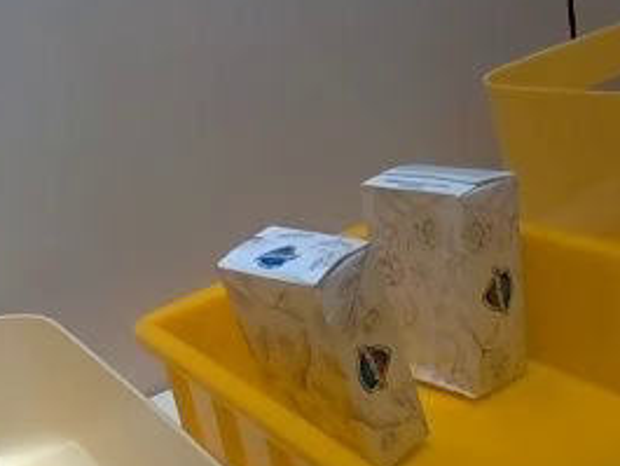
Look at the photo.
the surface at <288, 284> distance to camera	0.357 meters.
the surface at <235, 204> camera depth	0.525 meters.
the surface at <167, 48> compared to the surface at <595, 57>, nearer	The surface at <167, 48>.
